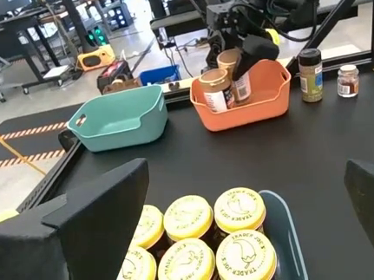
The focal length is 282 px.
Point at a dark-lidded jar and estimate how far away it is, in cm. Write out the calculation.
Pixel: (311, 74)
Endpoints: (308, 48), (314, 103)
Apparent size = √((314 - 308)² + (103 - 48)²) = 55 px
True size ≈ 11.5 cm
Depth = focal length · true size / apparent size = 282 · 11.5 / 55 = 59.0 cm
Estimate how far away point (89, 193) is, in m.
0.07
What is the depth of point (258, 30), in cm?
52.9
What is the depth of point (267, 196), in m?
0.32
